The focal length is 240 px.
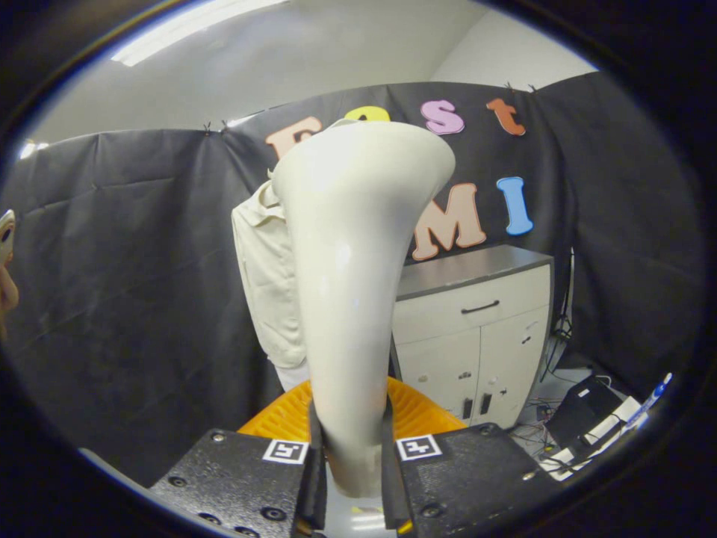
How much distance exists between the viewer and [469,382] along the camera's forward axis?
717mm

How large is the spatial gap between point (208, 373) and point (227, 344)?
166 millimetres

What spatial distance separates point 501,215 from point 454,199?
9.62 inches

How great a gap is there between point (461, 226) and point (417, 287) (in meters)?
0.511

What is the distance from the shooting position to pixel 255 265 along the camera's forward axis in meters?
0.721

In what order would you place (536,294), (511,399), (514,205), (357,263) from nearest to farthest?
1. (357,263)
2. (536,294)
3. (511,399)
4. (514,205)

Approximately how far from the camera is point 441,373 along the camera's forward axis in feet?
2.326

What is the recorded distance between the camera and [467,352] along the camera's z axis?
0.679m

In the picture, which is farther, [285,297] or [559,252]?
[559,252]

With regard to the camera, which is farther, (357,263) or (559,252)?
(559,252)

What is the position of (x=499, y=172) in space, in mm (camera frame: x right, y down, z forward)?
(648, -514, 912)

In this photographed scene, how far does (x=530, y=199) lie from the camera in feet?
3.008

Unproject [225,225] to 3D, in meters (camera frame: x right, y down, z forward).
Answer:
(-0.561, -0.219, 0.919)

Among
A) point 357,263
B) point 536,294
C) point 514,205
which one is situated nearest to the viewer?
point 357,263

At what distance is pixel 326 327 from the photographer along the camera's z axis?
0.286ft

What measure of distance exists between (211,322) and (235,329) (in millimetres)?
106

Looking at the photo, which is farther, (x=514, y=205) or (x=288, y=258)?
(x=514, y=205)

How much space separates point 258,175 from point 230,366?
0.987 metres

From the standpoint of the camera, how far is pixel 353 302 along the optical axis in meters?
0.086

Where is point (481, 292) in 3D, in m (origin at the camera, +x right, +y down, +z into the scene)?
(0.342, 0.072, 0.618)

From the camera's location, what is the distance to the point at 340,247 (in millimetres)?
88

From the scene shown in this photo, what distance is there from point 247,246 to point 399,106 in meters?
0.979

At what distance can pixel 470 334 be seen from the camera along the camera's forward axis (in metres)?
0.660
